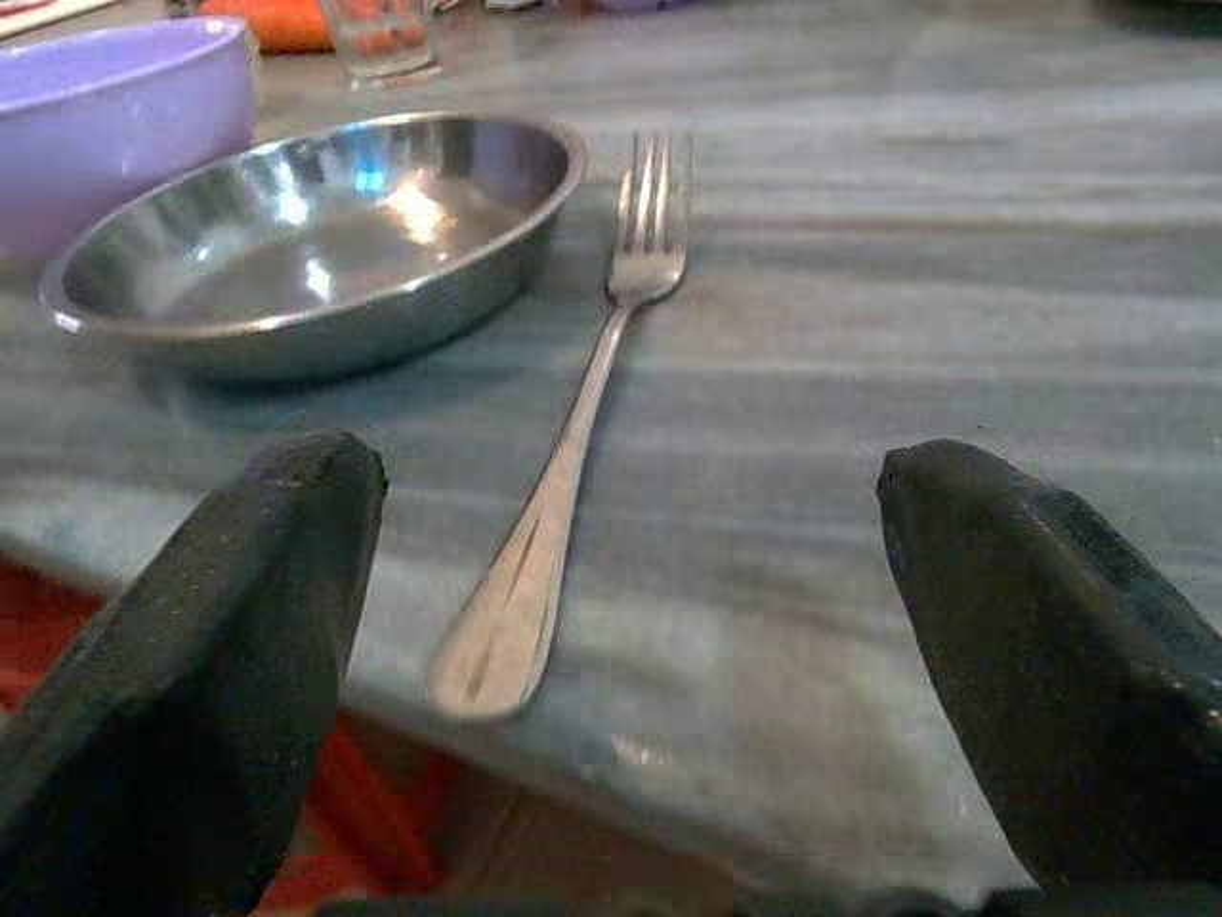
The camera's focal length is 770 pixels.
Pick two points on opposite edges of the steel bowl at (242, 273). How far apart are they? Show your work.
Actual size ≈ 13.0 cm
Opposite edges: (54, 318), (569, 196)
Apparent size = √((569 − 54)² + (318 − 196)²) = 529 px
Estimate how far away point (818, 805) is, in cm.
10.2
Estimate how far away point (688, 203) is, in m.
0.258
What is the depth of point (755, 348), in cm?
18.7
